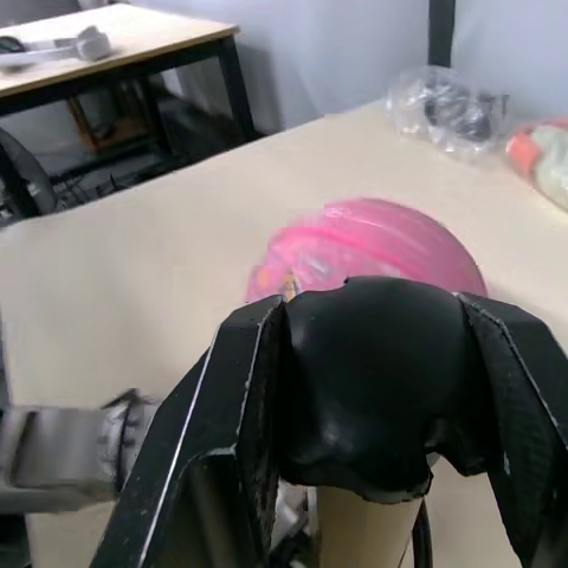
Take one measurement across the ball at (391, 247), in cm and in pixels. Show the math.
Real size ≈ 13.4 cm
Opposite edges: (266, 251), (464, 246)
Apparent size = sqrt((464 - 266)^2 + (251 - 246)^2) = 198 px
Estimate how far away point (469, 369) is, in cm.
7.8
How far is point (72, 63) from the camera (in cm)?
129.4
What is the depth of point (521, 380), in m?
0.07
